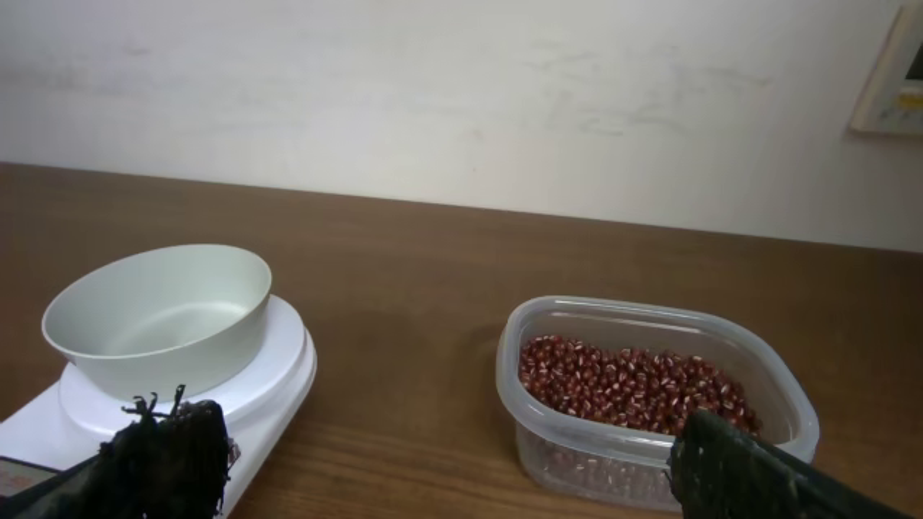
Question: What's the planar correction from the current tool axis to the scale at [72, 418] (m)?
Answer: Left 0.218m, down 0.119m

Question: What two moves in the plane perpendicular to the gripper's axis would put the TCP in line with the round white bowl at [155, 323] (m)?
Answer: Left 0.210m, down 0.102m

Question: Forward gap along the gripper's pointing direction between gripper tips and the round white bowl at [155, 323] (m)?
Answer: Approximately 0.199m

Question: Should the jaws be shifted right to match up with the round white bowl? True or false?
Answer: False

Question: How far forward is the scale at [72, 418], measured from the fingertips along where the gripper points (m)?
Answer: Approximately 0.127m

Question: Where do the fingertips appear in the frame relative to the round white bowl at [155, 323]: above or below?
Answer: Below

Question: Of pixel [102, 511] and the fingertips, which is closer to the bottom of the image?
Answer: Pixel [102, 511]

